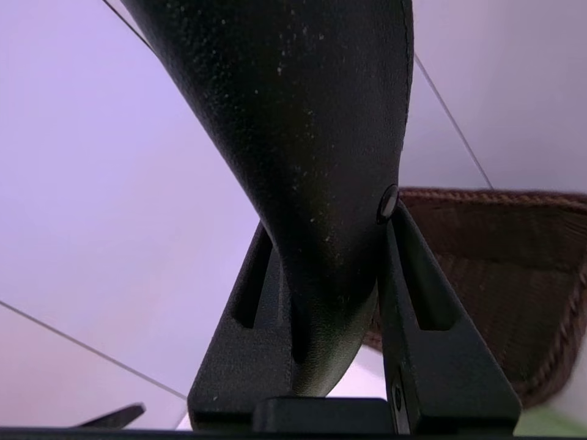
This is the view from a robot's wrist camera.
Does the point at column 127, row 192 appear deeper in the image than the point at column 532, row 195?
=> yes
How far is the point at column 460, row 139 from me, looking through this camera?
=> 38.0 centimetres
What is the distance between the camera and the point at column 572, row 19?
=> 24.2 centimetres
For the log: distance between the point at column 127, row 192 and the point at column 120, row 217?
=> 3.7 centimetres
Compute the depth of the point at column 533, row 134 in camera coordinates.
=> 32.7 centimetres
